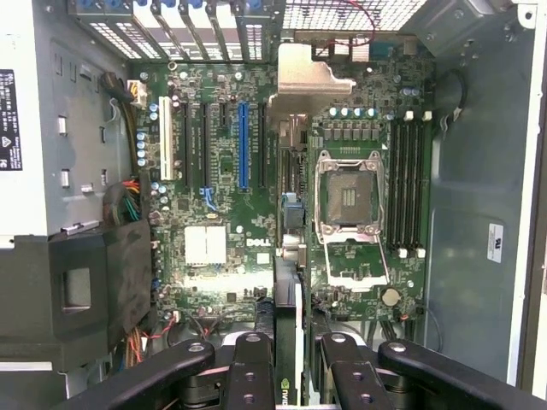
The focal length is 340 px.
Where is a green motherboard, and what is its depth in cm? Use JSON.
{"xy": [214, 206], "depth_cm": 36.8}
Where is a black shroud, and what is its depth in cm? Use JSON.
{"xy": [86, 283], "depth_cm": 24.6}
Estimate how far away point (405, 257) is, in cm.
36.5
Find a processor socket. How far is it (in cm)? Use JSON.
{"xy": [349, 201], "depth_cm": 37.1}
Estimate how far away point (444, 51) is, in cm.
29.9
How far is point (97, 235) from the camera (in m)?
0.251
